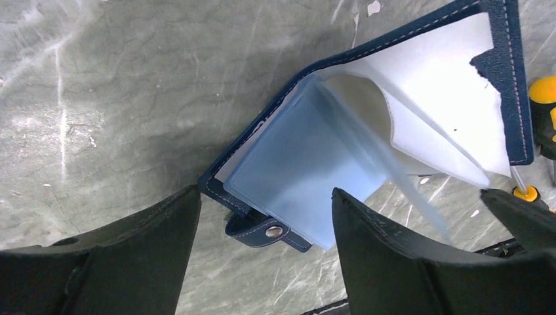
In a straight line, how far is the card holder at (x=499, y=63) from the fingertips?
1: 4.5 inches
2: 7.9 inches
3: 2.6 inches
1: 4.5 inches
